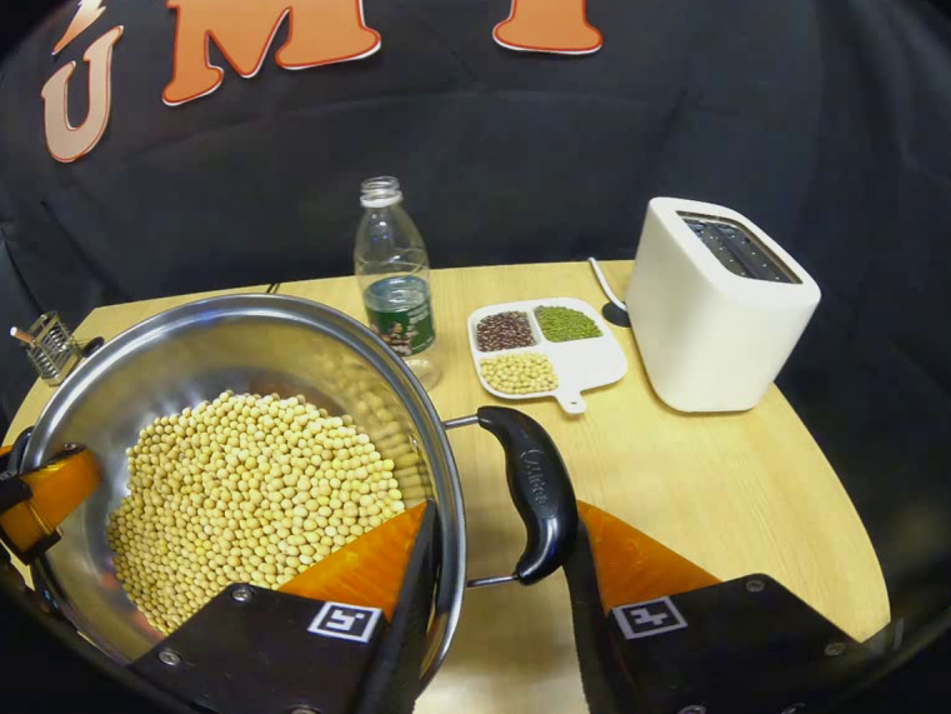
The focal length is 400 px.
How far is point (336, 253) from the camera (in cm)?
57.3
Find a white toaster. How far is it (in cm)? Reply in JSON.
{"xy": [724, 298], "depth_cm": 25.4}
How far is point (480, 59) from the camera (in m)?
0.404
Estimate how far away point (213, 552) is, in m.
0.130
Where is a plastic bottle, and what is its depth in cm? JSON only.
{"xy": [391, 250], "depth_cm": 27.5}
